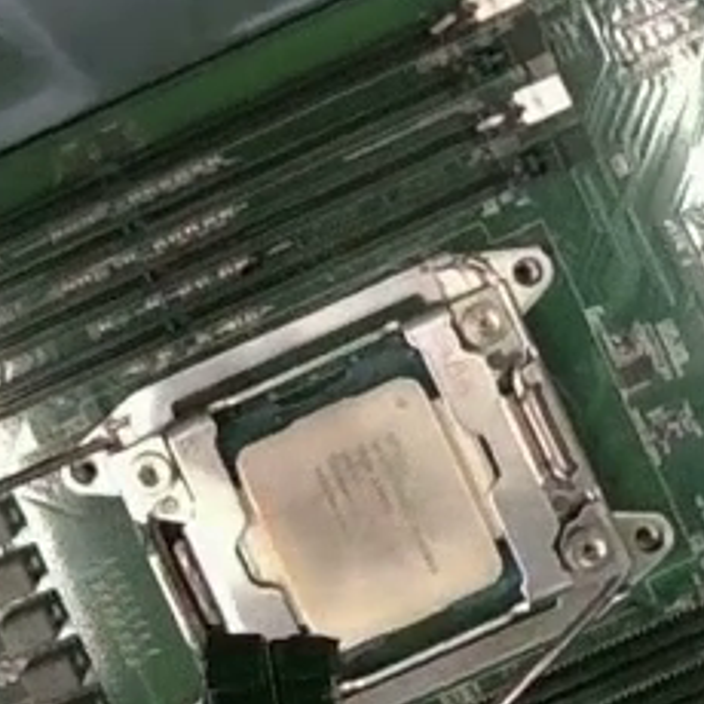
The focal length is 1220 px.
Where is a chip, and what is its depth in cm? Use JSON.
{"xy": [371, 537], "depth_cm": 22.6}
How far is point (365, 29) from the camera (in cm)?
23.5
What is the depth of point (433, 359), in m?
0.228
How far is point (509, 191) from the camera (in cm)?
23.4
